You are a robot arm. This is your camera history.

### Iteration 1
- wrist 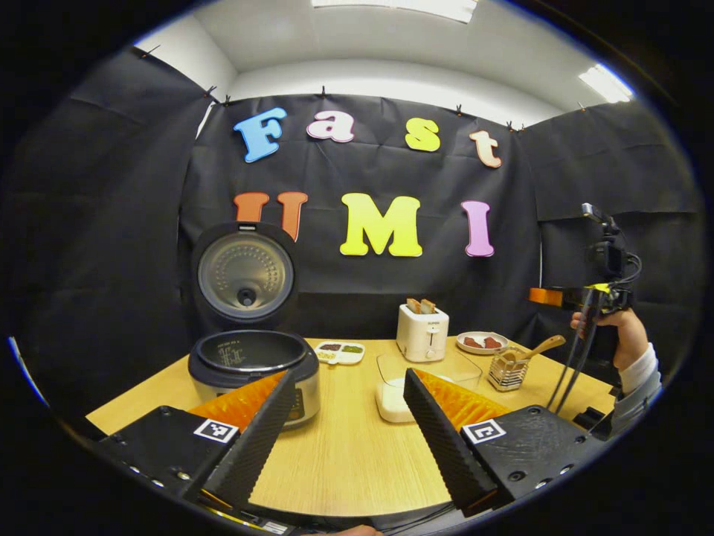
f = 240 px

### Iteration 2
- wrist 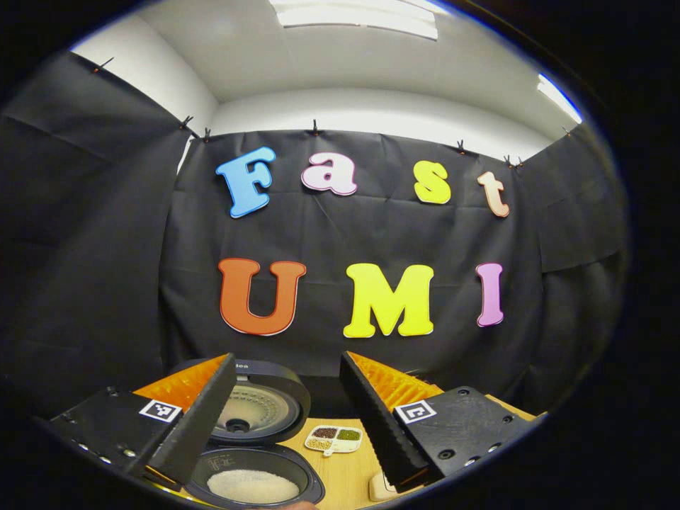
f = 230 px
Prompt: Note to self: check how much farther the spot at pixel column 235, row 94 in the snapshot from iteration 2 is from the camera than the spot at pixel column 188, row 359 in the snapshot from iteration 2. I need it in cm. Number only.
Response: 69

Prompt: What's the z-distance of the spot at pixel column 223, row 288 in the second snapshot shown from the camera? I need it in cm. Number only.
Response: 70

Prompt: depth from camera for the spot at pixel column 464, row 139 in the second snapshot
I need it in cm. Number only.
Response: 116

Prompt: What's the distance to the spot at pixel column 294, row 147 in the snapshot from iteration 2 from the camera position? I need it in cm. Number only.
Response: 92

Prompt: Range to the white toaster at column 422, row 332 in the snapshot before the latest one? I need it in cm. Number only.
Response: 61

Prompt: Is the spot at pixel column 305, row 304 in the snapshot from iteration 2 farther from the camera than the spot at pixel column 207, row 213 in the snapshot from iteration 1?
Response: No

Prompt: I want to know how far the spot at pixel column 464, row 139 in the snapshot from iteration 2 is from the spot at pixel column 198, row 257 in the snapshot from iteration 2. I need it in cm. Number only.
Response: 171

